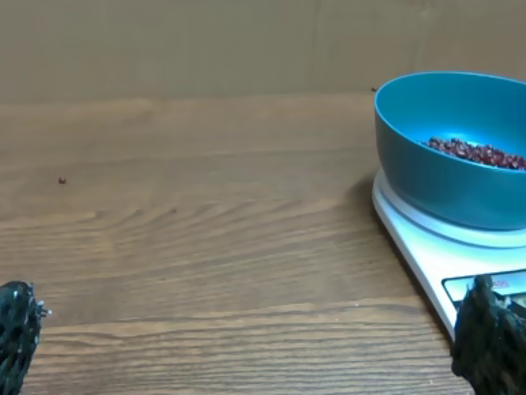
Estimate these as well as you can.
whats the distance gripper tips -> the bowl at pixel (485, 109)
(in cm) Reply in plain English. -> I'd put it at 37.9 centimeters.
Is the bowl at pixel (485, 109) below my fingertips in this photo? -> No.
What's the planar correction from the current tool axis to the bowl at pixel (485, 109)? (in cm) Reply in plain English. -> You'd move 21.0 centimeters to the right and 7.1 centimeters down.
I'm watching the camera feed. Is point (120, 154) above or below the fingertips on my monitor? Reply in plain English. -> In the frame, point (120, 154) is above the fingertips.
